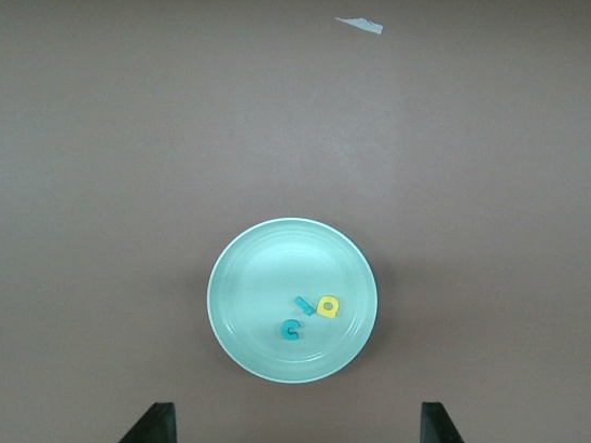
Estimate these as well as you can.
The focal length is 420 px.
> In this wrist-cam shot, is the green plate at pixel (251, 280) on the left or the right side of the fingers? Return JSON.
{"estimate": "left"}
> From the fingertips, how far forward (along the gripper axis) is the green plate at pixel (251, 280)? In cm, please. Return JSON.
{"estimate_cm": 34.2}
